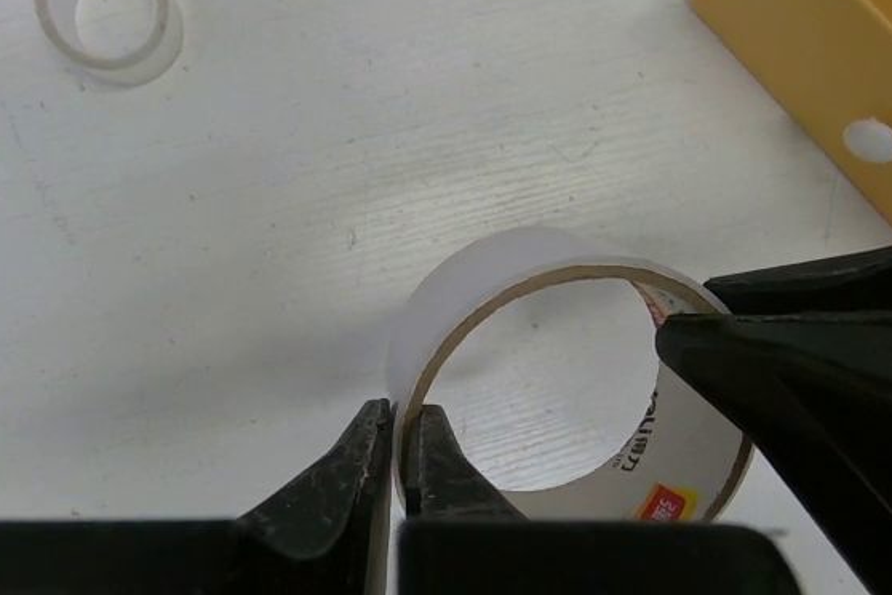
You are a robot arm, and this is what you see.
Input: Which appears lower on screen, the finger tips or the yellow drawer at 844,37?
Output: The finger tips are lower in the picture.
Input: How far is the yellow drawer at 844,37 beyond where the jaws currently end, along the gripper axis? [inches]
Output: Roughly 5.9 in ahead of the tips.
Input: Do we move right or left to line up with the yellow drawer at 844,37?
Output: It's right for the yellow drawer at 844,37.
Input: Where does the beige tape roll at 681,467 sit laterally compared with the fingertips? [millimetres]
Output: For the beige tape roll at 681,467: 68 mm right.
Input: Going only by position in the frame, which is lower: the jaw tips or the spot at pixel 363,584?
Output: In the frame, the spot at pixel 363,584 appears lower than the jaw tips.
